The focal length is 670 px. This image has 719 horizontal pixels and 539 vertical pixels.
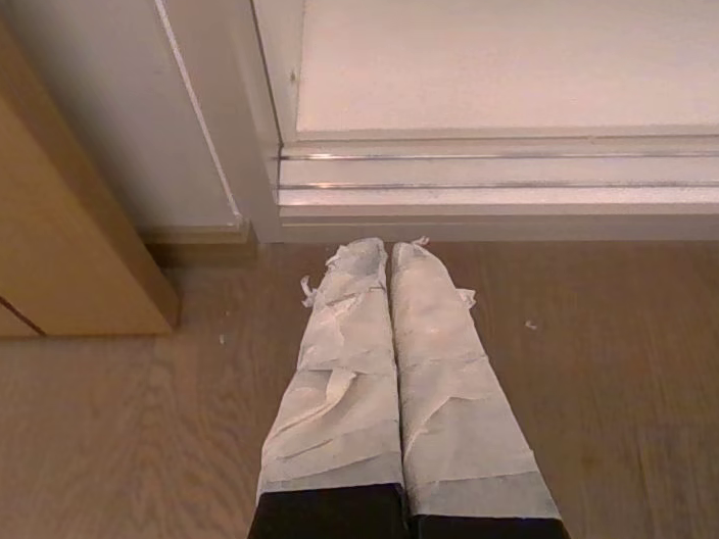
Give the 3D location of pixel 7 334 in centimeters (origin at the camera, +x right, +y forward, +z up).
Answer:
(-39.9, 72.3, -7.3)

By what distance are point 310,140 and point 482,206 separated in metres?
0.212

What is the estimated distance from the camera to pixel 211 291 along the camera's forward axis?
767 millimetres

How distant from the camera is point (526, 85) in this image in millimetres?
803

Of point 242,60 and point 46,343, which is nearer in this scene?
point 242,60

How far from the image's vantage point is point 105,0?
46.7 cm

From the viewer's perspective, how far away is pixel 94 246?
55.0 centimetres

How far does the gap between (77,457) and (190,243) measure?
0.263 meters

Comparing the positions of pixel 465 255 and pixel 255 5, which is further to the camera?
pixel 465 255

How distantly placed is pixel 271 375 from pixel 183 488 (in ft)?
0.488

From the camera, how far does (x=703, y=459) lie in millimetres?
678

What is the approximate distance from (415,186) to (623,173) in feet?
0.751

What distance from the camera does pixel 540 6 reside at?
857mm

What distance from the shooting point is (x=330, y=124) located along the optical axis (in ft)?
2.576

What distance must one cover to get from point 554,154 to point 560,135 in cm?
2.8

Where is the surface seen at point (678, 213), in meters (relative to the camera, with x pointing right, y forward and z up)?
(0.349, 0.754, 0.061)

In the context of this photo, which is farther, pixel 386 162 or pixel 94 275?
pixel 386 162

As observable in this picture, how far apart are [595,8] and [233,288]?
1.856 ft

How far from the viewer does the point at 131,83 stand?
0.538m

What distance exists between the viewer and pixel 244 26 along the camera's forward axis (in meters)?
0.572

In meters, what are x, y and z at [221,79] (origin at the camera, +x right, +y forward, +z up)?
(-0.116, 0.551, 0.158)
